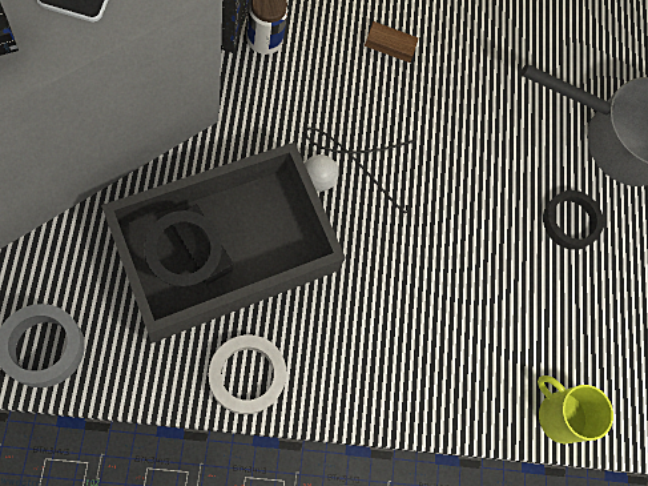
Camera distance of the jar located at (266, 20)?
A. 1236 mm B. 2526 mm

A

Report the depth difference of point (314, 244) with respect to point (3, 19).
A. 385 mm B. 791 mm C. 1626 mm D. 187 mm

A

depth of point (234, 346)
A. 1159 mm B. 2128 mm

A

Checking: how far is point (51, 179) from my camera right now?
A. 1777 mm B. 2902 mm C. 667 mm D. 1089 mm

D

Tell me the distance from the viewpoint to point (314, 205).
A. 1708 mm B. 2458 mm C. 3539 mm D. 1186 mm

D

